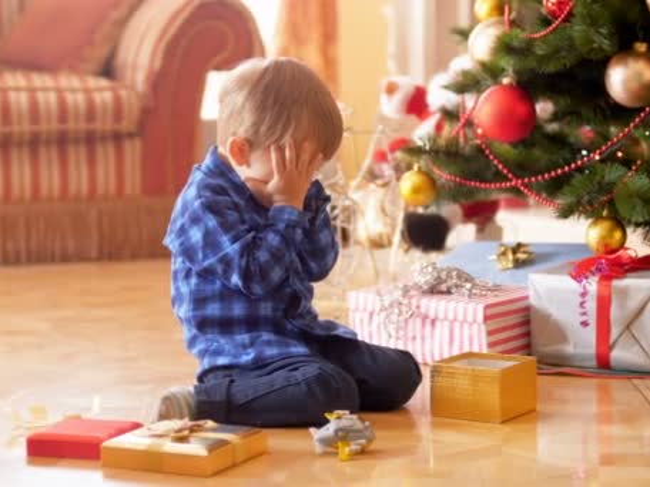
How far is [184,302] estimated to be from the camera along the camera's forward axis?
9.23 ft

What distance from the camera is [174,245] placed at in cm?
277

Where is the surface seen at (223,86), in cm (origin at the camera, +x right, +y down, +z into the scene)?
(-14, -21, 278)

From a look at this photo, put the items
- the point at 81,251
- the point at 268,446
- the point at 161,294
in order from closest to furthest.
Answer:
the point at 268,446, the point at 161,294, the point at 81,251

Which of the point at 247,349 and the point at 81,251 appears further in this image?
the point at 81,251

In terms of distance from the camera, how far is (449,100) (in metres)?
4.39

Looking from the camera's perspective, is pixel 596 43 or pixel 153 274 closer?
pixel 596 43

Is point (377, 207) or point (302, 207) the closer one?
point (302, 207)

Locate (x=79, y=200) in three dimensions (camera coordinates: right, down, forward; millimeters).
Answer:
(-656, -116, 5561)

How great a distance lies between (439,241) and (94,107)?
3.62 ft

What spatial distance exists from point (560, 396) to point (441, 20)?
13.1 feet

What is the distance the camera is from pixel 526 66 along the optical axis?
11.8 ft

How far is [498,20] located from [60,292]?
1345mm

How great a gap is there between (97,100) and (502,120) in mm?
2066

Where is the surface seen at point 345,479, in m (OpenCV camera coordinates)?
(0.02, 0.26, 2.29)

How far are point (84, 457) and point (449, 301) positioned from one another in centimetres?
104

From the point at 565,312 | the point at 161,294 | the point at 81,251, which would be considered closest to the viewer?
the point at 565,312

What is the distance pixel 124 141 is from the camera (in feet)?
18.4

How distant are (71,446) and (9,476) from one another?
0.39ft

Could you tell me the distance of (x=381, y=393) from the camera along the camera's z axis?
2.84m

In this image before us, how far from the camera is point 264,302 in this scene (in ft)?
9.12

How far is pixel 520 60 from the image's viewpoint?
360 centimetres

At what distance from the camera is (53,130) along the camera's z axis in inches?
213
